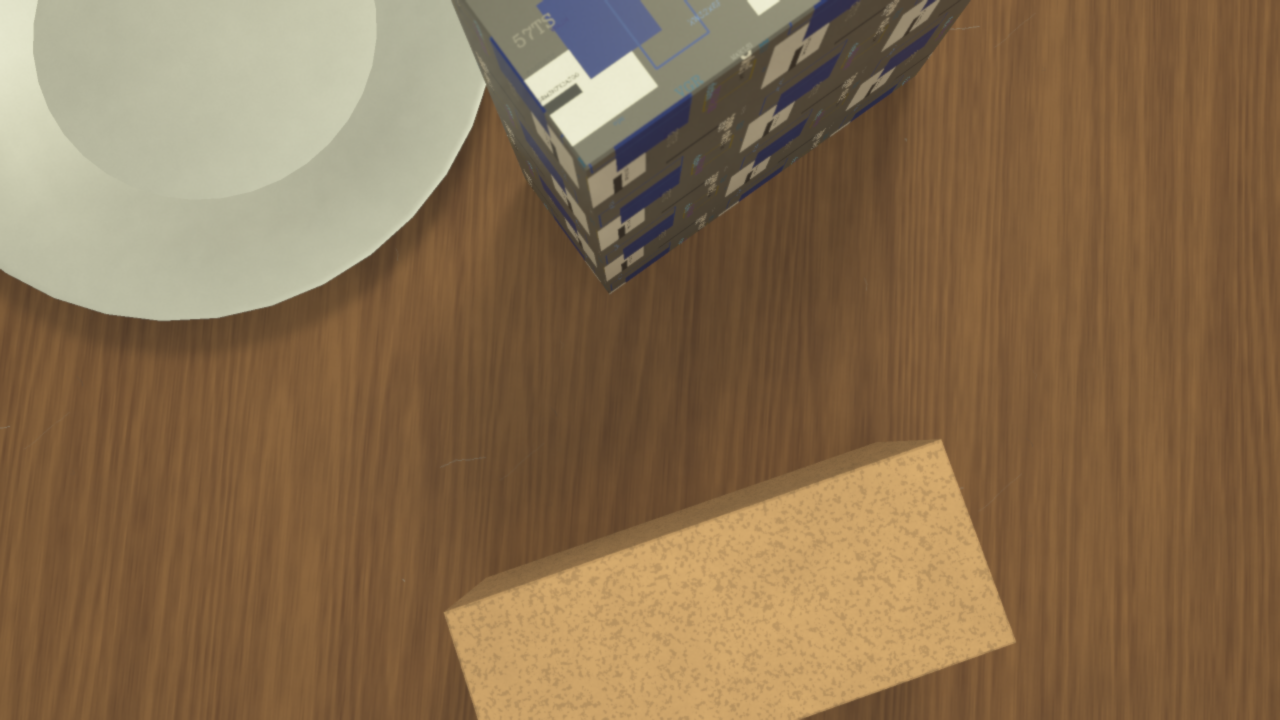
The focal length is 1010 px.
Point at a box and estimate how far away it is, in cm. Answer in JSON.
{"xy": [744, 601], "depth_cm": 34.3}
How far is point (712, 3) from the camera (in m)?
0.26
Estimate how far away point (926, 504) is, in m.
0.35
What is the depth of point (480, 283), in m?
0.45
